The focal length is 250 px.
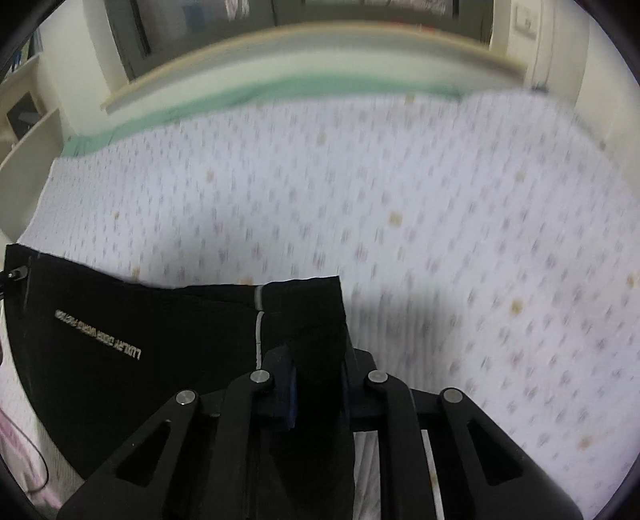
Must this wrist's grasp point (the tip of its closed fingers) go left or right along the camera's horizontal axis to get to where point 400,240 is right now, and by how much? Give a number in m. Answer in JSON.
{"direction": "right", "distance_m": 0.107}

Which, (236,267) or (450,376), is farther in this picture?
(236,267)

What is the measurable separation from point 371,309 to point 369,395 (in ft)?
0.67

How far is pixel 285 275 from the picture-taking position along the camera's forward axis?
0.31m

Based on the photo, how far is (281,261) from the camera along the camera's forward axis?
32.0 centimetres

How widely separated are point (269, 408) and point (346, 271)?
0.796 ft

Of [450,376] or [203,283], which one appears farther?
[203,283]

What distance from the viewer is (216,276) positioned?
0.32 m

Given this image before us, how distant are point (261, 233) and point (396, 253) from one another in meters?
0.19

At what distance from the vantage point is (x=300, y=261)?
0.32 m

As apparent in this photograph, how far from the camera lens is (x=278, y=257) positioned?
0.32 metres

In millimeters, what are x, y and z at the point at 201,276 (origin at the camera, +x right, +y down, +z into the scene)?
(-167, 0, 325)

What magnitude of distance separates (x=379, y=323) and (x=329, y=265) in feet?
0.32

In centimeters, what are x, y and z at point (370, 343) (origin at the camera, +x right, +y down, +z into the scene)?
(5.7, 7.5, 26.5)

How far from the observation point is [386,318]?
0.27 meters

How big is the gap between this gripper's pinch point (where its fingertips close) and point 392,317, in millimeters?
166

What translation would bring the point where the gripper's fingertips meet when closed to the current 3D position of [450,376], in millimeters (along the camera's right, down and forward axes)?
(144, 74, 100)

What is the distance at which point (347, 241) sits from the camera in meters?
0.32

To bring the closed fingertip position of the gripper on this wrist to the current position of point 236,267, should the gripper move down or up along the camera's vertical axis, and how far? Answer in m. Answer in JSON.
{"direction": "up", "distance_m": 0.049}

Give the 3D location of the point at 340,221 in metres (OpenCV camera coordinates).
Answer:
(0.029, -0.077, 0.340)

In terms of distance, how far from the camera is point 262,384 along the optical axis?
0.264 feet

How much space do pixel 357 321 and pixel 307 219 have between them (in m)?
0.16

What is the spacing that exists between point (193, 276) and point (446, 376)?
35.2 cm

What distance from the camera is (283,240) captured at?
33.6 centimetres
